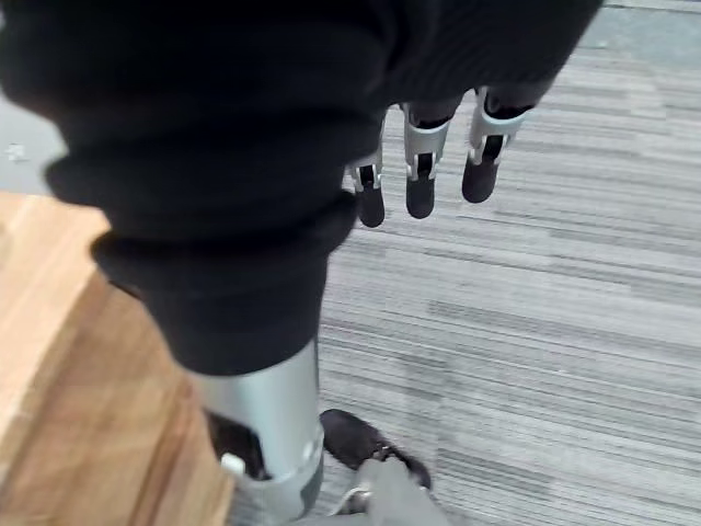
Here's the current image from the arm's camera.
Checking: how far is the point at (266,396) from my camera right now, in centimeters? 8.1 centimeters
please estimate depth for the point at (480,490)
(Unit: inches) 20.8 inches
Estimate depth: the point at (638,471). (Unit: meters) 0.513 meters
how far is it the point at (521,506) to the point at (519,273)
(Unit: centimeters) 40.3 centimeters
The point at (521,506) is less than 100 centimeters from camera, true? yes
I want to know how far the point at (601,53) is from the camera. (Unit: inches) 39.8 inches
